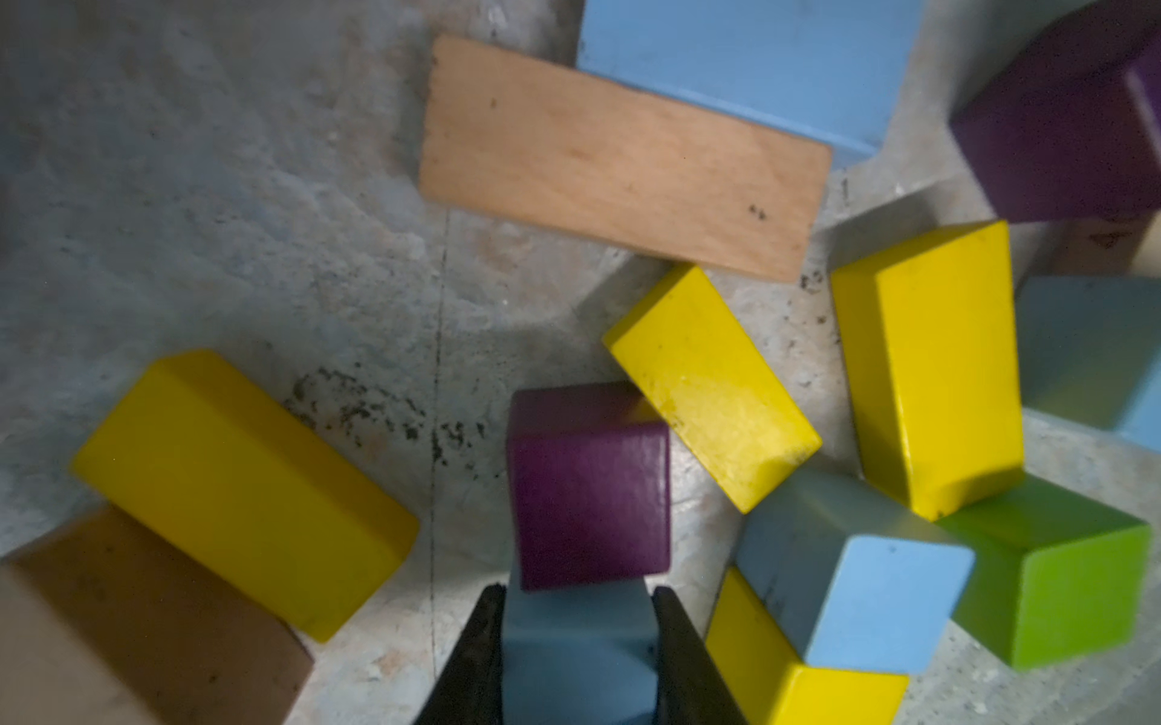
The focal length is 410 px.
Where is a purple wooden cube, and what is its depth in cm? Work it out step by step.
Pixel: (586, 434)
Edge pixels: (510, 492), (669, 477)
Size in the image = √((669 − 510)² + (492 − 477)²) = 160 px
True size ≈ 2.8 cm
Distance = focal length × true size / size in the image = 410 × 2.8 / 160 = 7.2 cm
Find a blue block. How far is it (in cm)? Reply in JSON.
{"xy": [856, 572], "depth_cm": 8.0}
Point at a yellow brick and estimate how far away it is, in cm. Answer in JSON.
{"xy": [199, 454], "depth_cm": 7.9}
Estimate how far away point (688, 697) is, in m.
0.063
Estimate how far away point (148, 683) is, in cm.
7.3
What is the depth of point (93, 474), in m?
0.078
